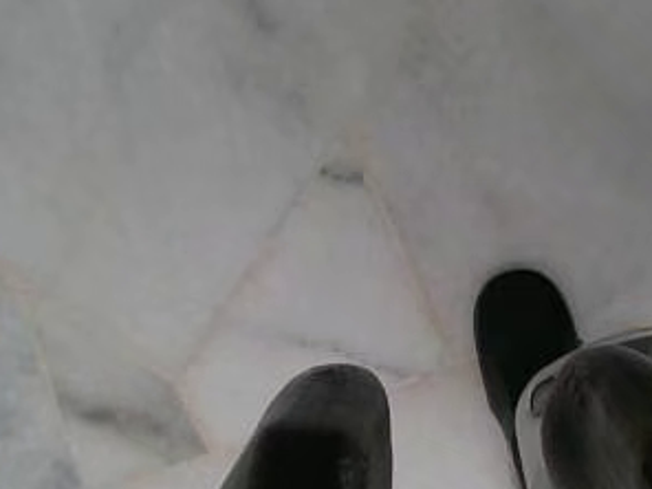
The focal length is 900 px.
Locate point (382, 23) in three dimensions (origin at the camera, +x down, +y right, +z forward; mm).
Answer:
(-160, 42, 661)

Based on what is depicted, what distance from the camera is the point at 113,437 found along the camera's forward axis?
0.693 metres

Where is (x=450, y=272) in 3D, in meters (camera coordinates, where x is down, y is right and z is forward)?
(0.020, 0.092, 0.648)

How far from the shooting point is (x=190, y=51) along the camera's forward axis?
2.250ft

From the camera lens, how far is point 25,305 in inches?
27.86

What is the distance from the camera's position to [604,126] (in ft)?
2.073

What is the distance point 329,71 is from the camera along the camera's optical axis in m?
0.667

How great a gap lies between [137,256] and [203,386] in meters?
0.111

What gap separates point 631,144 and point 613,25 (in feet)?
0.280

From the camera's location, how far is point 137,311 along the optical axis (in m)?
0.690

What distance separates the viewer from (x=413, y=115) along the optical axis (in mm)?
655

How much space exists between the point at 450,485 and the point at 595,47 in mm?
337

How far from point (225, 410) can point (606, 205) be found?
1.058 ft

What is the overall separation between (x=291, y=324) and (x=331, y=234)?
7.4cm

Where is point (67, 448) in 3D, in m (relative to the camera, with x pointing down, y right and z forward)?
(0.160, -0.202, 0.700)

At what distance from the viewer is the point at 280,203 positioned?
2.202 feet

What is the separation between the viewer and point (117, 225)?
69.4 centimetres

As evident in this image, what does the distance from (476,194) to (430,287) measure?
75 millimetres
